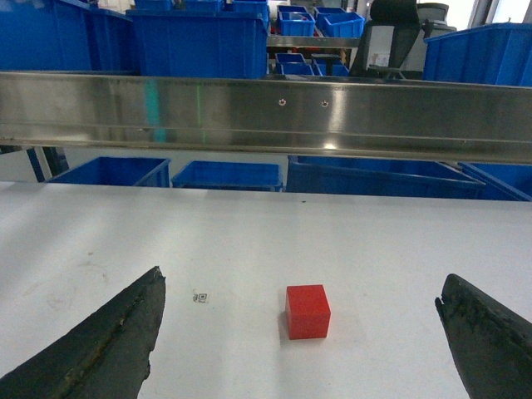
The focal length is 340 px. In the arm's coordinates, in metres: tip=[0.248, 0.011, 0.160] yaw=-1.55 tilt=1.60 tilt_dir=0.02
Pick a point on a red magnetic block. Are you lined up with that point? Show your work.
Red magnetic block: at (307, 311)
Going straight down, the gripper lands: below the picture
Error right in the picture ≈ 0.023 m
Error up in the picture ≈ 0.138 m
Picture right, in the arm's axes = (cos(yaw), sin(yaw)) = (cos(-1.55), sin(-1.55)) = (0.021, -1.000)
Picture up, in the arm's axes = (-sin(yaw), cos(yaw)) = (1.000, 0.021)
Move = error right · picture right + error up · picture up = 0.023 · (0.021, -1.000) + 0.138 · (1.000, 0.021) = (0.138, -0.020) m
Target = tip + move = (0.248, 0.011) + (0.138, -0.020) = (0.386, -0.009) m
Distance to move = √(0.138² + (-0.020)²) = 0.139 m
Lined up (within 0.02 m)? 0.139 ≥ 0.02, so no
